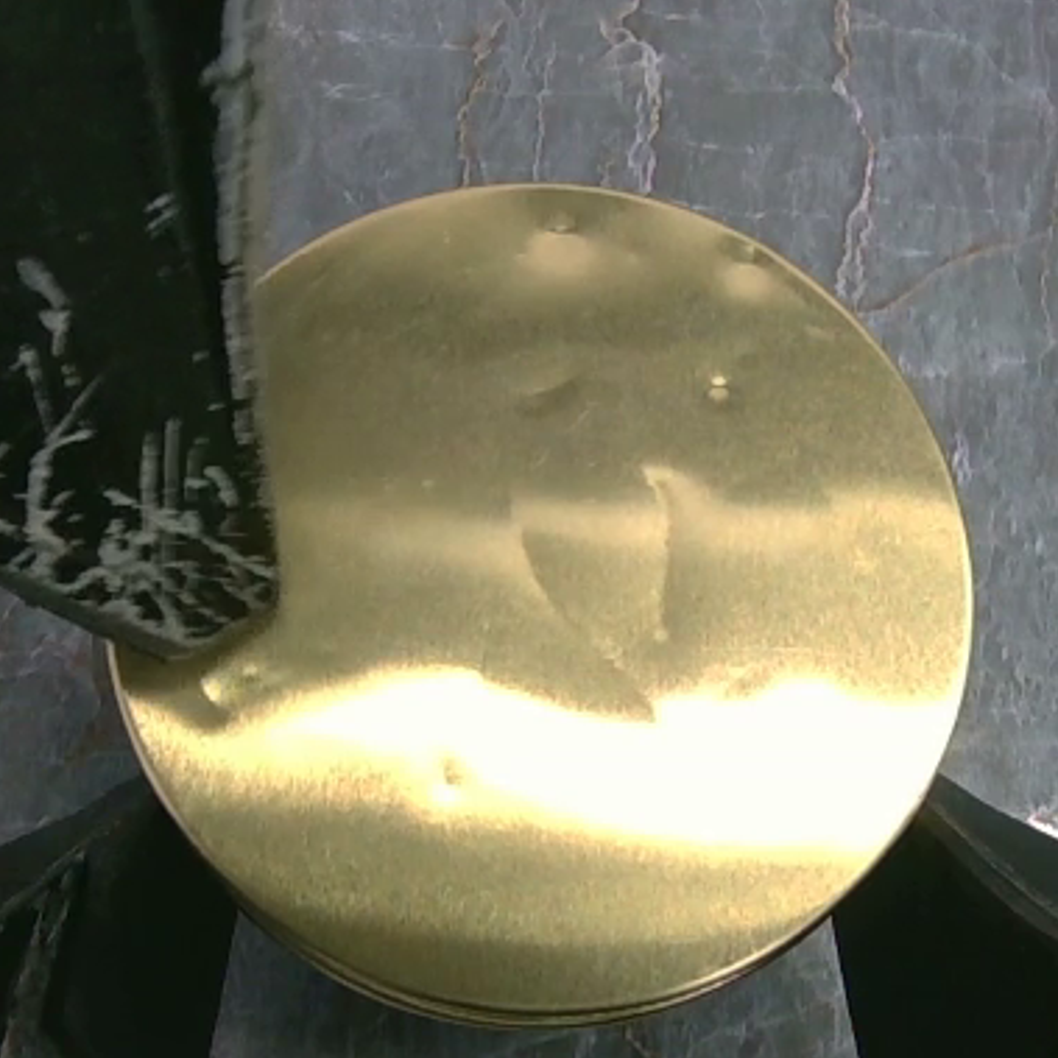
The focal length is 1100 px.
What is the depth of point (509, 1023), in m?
0.094
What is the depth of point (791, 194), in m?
0.194
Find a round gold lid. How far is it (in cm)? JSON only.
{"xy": [598, 688], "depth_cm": 9.8}
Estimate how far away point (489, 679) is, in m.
0.098
